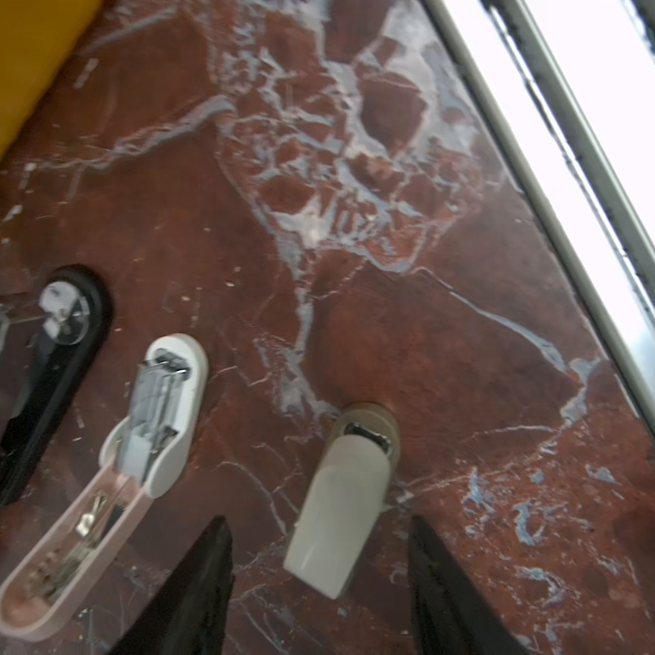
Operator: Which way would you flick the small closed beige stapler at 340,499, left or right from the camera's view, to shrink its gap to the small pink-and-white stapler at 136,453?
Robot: Left
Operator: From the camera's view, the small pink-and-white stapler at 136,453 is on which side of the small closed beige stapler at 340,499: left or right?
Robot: Left
